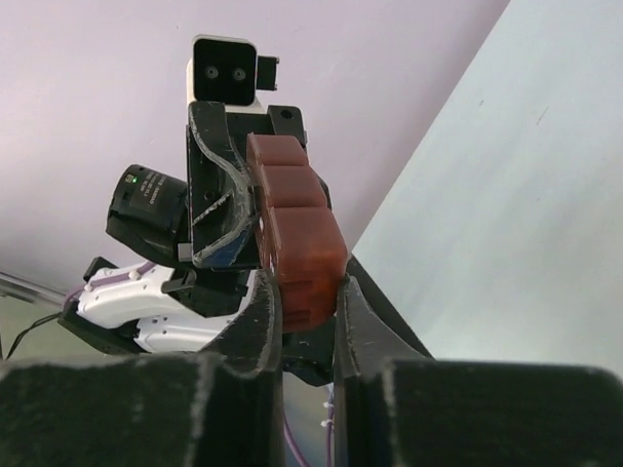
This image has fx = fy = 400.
Q: I'd like to know which is nearer the camera: the point at (329, 297) or the point at (621, 126).
A: The point at (329, 297).
Q: Does the point at (588, 229) lie farther from the camera than the point at (291, 124)? Write 1 for yes and 0 for no.
A: 1
Q: From the camera's point of view, is the point at (550, 248) more than 20 in away? Write 1 for yes and 0 for no.
A: 0
Q: Looking at this photo, would you say the point at (425, 223) is nearer to the camera than the point at (246, 187)? Write 1 for yes and 0 for no.
A: 0
Q: I'm wondering how far the point at (621, 126) is from the point at (550, 248).
A: 5.4 in.
Q: How far apart are the point at (291, 124) and the point at (425, 223) in real space, point to point?
A: 15.9 in.
